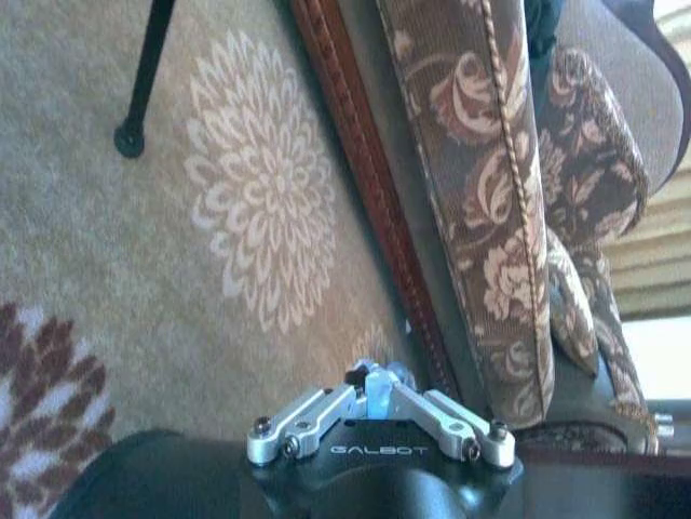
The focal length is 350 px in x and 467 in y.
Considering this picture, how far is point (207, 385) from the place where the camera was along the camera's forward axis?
52.6cm

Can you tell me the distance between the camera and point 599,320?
1.373m

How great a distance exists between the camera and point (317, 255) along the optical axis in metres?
0.819

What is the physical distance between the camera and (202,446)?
1.230 feet

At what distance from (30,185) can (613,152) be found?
5.523 ft

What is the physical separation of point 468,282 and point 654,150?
1.392m

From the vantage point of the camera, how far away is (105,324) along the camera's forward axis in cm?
41.0

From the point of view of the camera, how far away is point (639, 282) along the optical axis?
2839 millimetres

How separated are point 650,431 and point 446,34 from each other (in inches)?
49.12

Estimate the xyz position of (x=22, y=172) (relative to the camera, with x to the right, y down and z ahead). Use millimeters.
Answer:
(-335, -70, 356)

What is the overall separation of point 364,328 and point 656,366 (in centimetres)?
258.4

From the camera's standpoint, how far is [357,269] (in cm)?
99.1

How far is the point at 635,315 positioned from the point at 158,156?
141.62 inches

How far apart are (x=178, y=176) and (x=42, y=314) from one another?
21.6cm

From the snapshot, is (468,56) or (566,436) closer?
(468,56)

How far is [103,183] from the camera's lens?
0.423 metres

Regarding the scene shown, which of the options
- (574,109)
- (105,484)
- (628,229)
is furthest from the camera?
(628,229)

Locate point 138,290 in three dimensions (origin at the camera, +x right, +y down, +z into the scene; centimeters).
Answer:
(-27.2, 2.5, 44.8)

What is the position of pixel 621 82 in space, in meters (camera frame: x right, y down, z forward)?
(1.109, -0.556, 1.431)

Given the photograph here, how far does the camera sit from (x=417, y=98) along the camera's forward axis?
64.2cm

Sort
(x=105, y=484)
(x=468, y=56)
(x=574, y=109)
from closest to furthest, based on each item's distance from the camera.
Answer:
(x=105, y=484) → (x=468, y=56) → (x=574, y=109)

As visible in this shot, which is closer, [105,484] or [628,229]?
[105,484]

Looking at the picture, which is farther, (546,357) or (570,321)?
(570,321)
